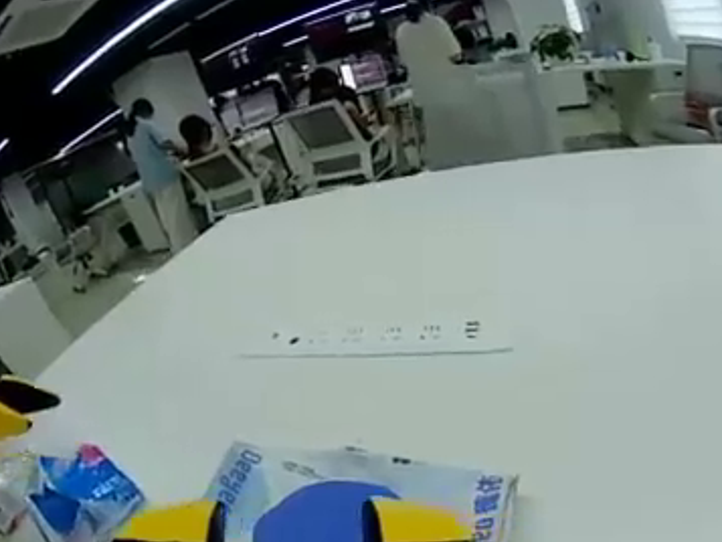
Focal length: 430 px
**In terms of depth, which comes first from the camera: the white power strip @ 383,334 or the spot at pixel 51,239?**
white power strip @ 383,334

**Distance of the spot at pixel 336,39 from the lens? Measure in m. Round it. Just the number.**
2.95

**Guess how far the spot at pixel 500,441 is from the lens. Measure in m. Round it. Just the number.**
0.28

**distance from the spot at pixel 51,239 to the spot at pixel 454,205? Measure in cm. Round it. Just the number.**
554

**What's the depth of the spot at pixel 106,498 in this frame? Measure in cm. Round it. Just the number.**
29

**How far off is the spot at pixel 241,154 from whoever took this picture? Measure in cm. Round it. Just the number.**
281

